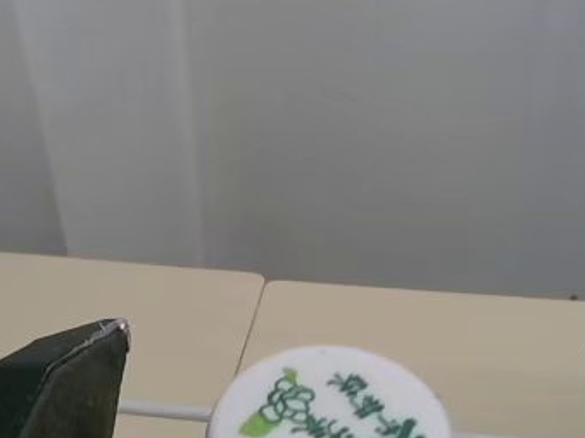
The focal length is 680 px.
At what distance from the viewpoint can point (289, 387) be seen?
0.08 m

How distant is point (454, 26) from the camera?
864 mm

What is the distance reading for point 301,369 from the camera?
0.08m

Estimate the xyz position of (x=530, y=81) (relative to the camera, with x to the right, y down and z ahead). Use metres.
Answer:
(0.306, -0.174, 0.877)

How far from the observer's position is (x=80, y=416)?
77 mm

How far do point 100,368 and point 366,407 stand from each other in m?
0.04

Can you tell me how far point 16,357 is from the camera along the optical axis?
0.256ft

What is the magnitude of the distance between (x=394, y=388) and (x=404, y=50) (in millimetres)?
845

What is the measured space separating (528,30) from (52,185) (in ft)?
1.98

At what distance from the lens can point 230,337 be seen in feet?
1.79

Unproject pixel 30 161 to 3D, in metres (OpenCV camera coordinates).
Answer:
(-0.288, -0.062, 0.756)

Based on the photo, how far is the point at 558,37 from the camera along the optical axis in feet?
2.81

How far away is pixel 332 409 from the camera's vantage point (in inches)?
2.93

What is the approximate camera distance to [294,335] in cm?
54.7

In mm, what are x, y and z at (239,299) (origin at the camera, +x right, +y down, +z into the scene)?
(-47, 72, 592)
